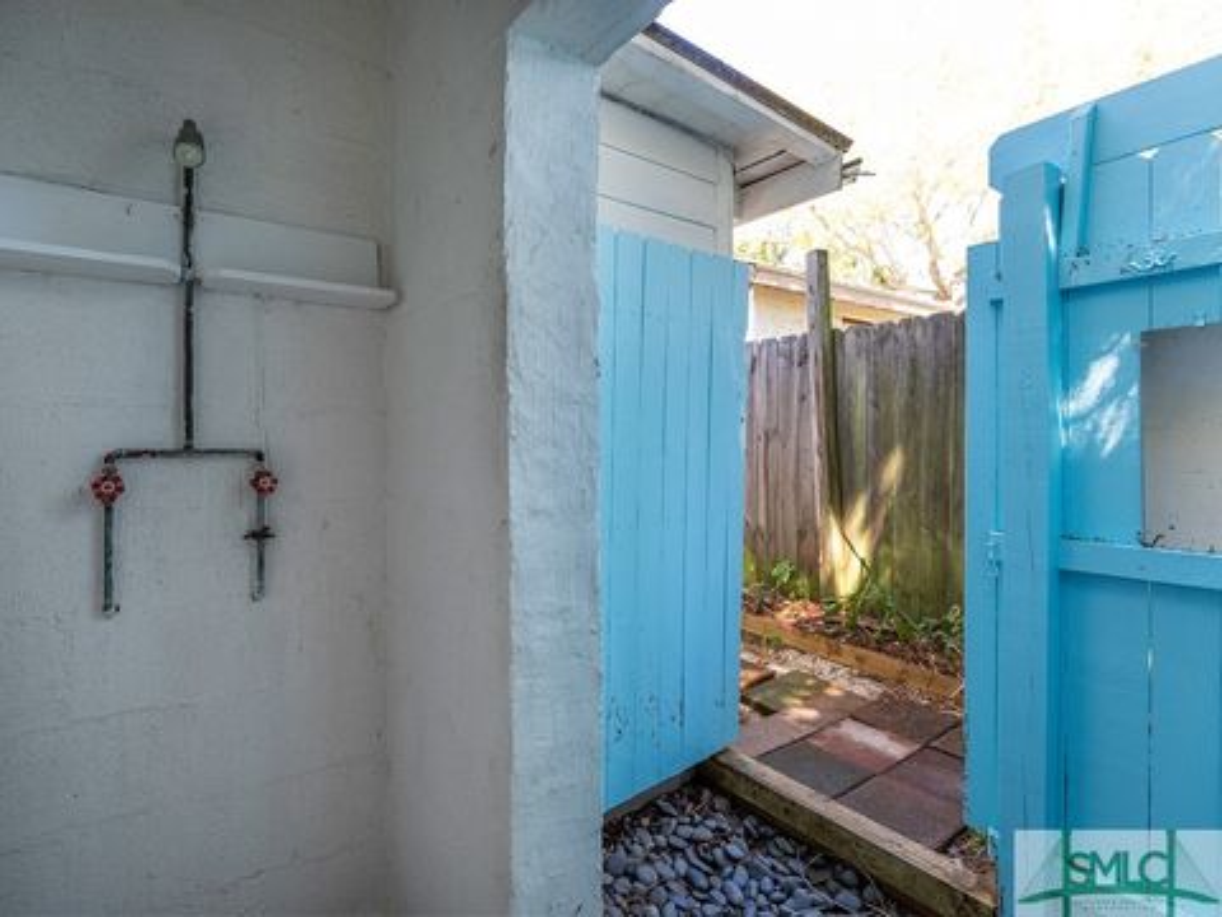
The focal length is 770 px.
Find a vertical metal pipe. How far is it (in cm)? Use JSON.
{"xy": [189, 312], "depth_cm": 168.0}
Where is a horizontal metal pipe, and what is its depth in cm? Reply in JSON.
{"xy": [182, 454], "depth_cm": 168.7}
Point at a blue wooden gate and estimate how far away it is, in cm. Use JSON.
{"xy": [670, 505], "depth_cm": 257.7}
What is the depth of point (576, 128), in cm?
153.6
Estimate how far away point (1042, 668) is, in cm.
181.9
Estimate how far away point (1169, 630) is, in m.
1.678
